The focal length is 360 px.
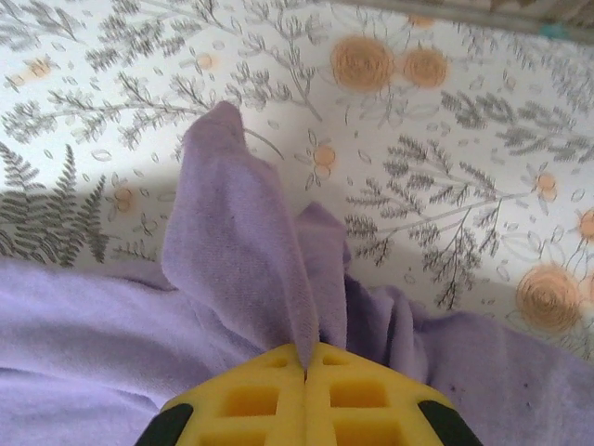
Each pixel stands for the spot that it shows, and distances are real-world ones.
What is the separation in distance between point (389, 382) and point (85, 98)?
0.227 m

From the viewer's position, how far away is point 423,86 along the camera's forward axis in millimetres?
227

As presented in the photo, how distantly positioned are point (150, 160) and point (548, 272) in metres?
0.244

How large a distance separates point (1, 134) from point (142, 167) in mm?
83

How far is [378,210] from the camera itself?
21.3 centimetres

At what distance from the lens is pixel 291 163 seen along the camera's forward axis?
21.4 cm

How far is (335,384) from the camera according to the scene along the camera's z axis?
0.071 metres

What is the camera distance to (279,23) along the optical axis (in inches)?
8.96

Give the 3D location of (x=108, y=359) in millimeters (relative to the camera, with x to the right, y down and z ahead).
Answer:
(-87, 62, 163)

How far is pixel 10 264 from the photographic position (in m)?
0.174

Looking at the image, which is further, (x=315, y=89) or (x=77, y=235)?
(x=315, y=89)

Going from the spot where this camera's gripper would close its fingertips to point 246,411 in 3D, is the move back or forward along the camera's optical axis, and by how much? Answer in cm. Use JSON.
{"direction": "back", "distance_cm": 2.1}

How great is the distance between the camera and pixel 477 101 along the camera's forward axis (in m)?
0.228

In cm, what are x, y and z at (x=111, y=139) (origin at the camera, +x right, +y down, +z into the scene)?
(-10.9, -4.8, 20.9)

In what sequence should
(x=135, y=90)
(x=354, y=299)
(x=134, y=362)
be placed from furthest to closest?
(x=135, y=90) > (x=354, y=299) > (x=134, y=362)

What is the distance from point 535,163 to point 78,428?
0.956 feet

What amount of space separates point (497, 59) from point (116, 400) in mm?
295

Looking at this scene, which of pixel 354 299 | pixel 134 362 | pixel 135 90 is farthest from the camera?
pixel 135 90

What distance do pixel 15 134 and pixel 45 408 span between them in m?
0.150

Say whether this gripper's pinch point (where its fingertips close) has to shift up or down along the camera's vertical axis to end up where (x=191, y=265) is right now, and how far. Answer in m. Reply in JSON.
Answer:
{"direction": "up", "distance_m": 0.022}

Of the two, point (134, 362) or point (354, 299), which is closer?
point (134, 362)

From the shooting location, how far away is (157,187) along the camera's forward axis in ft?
0.678

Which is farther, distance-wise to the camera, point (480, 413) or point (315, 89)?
point (315, 89)

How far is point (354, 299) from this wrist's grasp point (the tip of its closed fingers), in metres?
0.097

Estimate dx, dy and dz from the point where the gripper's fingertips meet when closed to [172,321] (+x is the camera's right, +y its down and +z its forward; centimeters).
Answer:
(-6.0, 1.0, 7.3)

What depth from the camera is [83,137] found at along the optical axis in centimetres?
20.8

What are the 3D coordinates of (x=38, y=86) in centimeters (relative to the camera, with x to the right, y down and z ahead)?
(-15.4, -8.0, 21.1)
